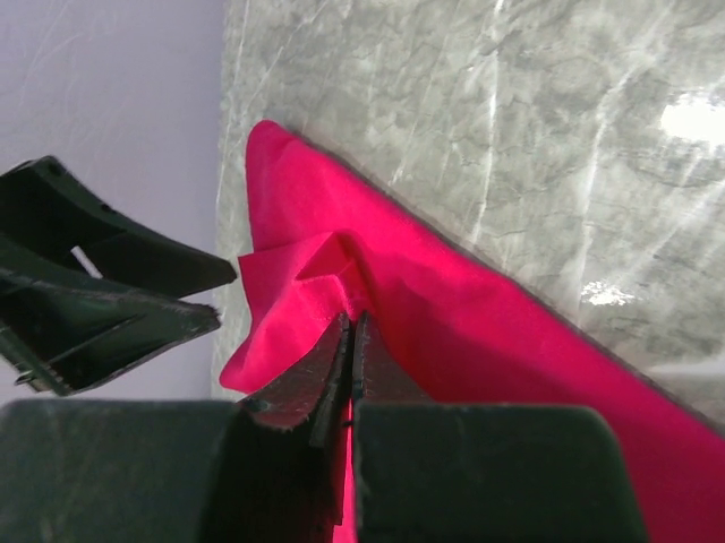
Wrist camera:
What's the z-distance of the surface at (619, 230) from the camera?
0.095m
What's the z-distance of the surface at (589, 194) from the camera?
0.100m
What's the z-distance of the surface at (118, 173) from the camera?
0.431m
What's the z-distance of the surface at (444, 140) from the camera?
0.141m
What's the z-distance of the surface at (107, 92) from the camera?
0.397m
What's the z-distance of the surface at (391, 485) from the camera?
0.030m
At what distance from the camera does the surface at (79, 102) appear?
0.391m
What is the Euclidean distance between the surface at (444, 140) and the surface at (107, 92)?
0.384m
